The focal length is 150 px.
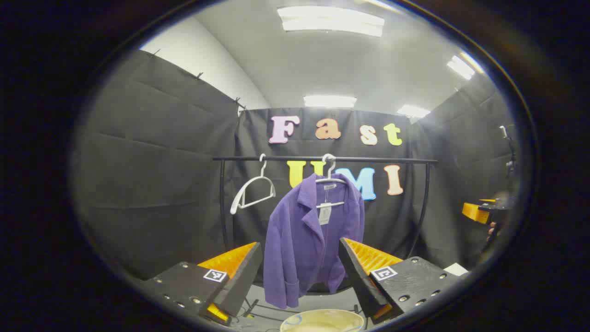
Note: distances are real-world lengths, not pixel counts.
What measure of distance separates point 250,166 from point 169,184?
0.744 m

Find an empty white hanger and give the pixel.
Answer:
(252, 189)

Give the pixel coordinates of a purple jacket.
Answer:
(313, 240)

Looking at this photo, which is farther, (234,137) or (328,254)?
(234,137)

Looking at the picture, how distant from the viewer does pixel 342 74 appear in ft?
7.296

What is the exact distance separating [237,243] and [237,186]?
0.606 m

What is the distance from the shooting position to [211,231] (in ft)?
2.949

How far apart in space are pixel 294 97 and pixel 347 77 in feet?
4.777

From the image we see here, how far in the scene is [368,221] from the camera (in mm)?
1073

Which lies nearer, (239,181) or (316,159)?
(316,159)

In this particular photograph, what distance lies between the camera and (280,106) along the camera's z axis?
3757 mm

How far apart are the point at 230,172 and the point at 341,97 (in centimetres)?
308.8

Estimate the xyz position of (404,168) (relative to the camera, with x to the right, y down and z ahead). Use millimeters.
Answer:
(1057, 7, 1149)

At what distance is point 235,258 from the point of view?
97 millimetres

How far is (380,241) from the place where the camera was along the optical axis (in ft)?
3.350

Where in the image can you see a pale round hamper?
[322, 320]

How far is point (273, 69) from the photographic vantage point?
2.167 m

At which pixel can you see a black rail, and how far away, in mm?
(322, 159), 517 mm

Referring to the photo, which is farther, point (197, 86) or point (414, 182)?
point (414, 182)

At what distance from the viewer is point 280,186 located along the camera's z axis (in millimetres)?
1261

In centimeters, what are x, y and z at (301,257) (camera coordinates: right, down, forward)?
(2.3, 37.2, 44.8)
